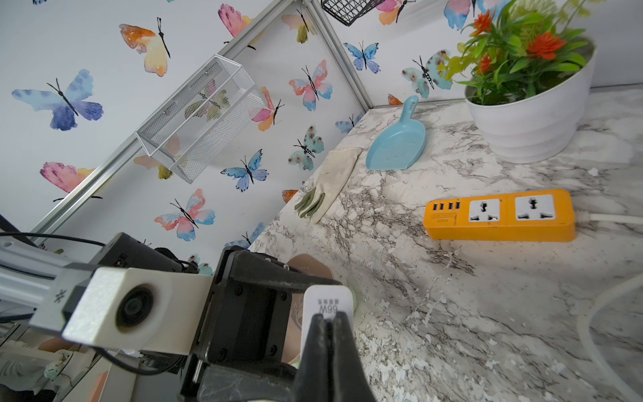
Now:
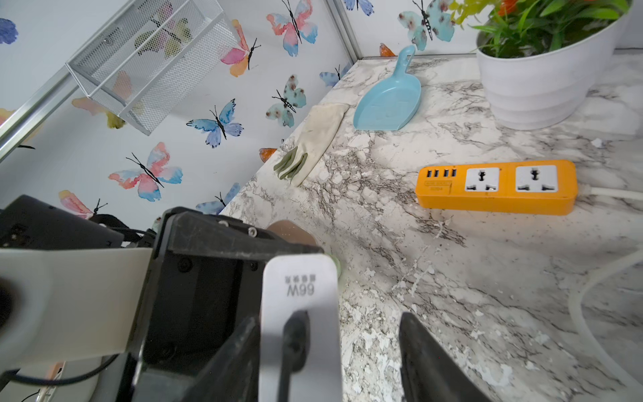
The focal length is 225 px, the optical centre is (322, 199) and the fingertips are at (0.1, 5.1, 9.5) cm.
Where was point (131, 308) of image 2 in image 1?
[195, 320]
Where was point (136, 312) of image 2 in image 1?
[199, 323]
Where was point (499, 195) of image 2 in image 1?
[501, 224]
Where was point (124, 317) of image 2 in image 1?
[189, 326]
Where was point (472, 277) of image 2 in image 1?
[483, 306]
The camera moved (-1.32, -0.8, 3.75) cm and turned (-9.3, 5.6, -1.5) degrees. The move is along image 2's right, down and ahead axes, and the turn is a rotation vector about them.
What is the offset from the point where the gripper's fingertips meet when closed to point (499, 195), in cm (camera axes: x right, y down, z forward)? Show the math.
In image 1: (501, 224)
Lens distortion: small
With the camera's turn undone = (501, 224) rotated by (9.3, -5.6, 1.5) degrees = (466, 191)
Disparity in x = 466 − 499 = -33 px
Pixels from centre = 466 − 322 = 144 px
Depth = (focal length × move right − pixels from centre × move ahead) / disparity = (225 × (-1.32) − 144 × 3.75) / (-33) = (-297 − 540) / (-33) = -837 / (-33) = 25.4 cm
Right of the camera = (x − centre x) × depth / focal length = (499 − 322) × 25.4 / 225 = 20.0 cm
Down from the camera = (y − centre y) × depth / focal length = (195 − 199) × 25.4 / 225 = -0.5 cm
From the fingertips = (right, down, depth) − fingertips = (20.0, -0.5, 25.4) − (0.1, 5.1, 9.5) = (19.9, -5.6, 15.9) cm
If I closed now, would that point be between the fingertips? no
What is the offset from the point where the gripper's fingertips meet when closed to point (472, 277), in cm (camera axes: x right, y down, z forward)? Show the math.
In image 1: (483, 306)
Lens distortion: small
With the camera's turn undone = (483, 306) rotated by (9.3, -5.6, 1.5) degrees = (442, 263)
Disparity in x = 442 − 472 = -30 px
Pixels from centre = 442 − 322 = 120 px
Depth = (focal length × move right − pixels from centre × move ahead) / disparity = (225 × (-1.32) − 120 × 3.75) / (-30) = (-297 − 450) / (-30) = -747 / (-30) = 24.9 cm
Right of the camera ≈ 16.5 cm
Down from the camera ≈ 8.1 cm
From the fingertips = (right, down, depth) − fingertips = (16.5, 8.1, 24.9) − (0.1, 5.1, 9.5) = (16.4, 3.0, 15.4) cm
If I closed now, would that point be between the fingertips? no
